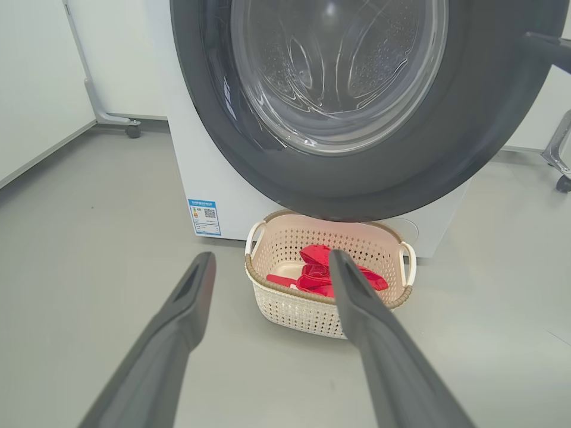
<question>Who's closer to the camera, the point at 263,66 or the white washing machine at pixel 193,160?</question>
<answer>the point at 263,66</answer>
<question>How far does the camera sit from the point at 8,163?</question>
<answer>81.4 centimeters</answer>
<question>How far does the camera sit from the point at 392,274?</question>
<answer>53.2 centimeters</answer>
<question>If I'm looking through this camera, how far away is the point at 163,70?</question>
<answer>53.9 centimeters</answer>
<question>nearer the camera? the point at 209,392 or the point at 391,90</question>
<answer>the point at 209,392</answer>
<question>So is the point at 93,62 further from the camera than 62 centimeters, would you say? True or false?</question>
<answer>true</answer>
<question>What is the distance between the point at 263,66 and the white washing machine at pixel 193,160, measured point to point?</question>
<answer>24.3 centimeters</answer>
